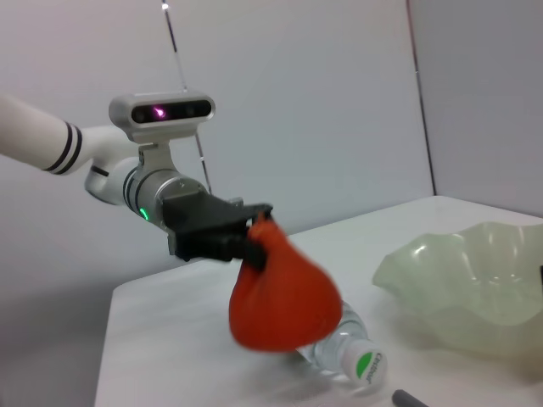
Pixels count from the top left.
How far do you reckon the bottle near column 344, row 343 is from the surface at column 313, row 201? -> 20.7 inches.
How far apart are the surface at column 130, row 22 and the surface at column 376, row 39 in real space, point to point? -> 16.0 inches.
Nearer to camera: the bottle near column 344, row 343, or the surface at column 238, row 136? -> The bottle near column 344, row 343.
